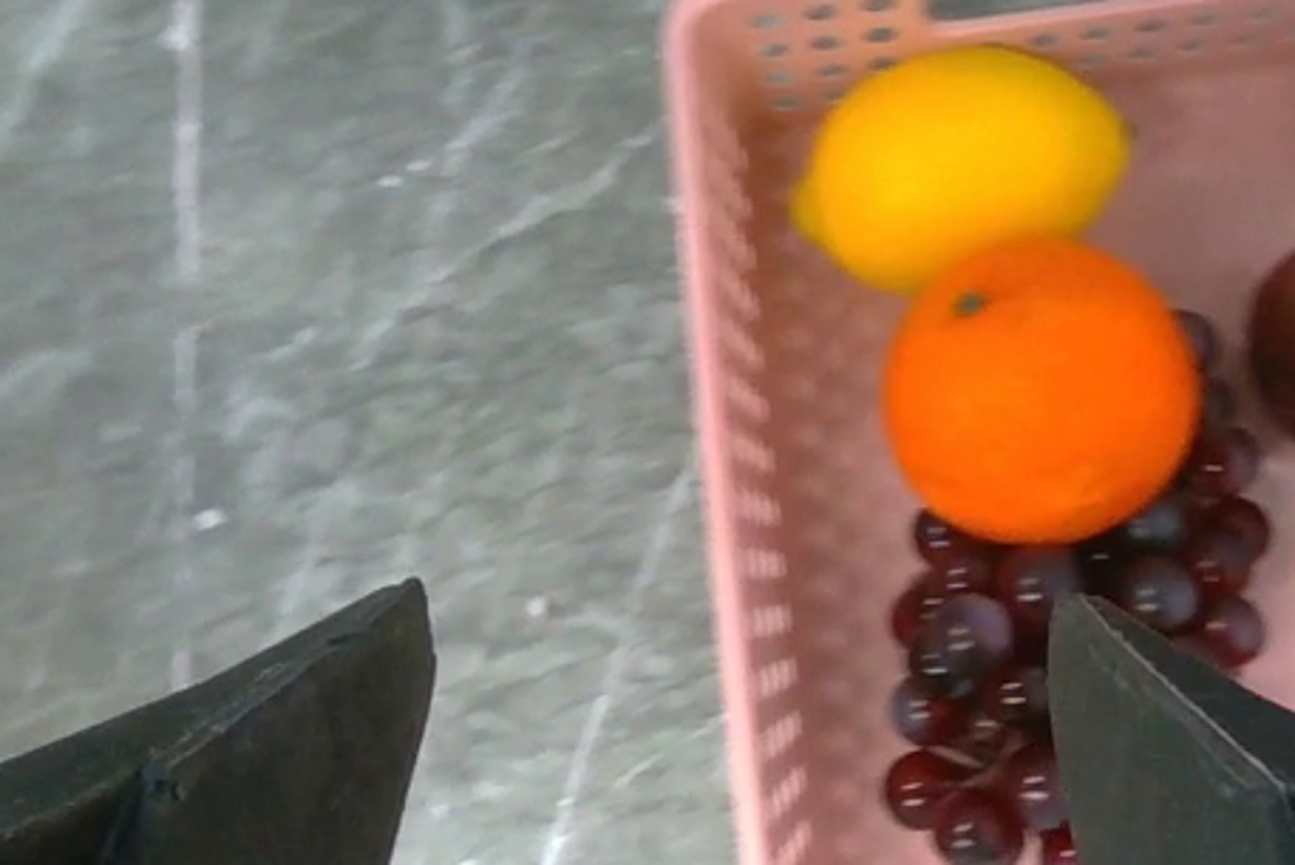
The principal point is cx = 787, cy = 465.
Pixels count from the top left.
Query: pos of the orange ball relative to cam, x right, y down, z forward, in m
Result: (0.059, -0.022, 0.280)
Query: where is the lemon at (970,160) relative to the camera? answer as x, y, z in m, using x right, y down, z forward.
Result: (0.047, -0.078, 0.315)
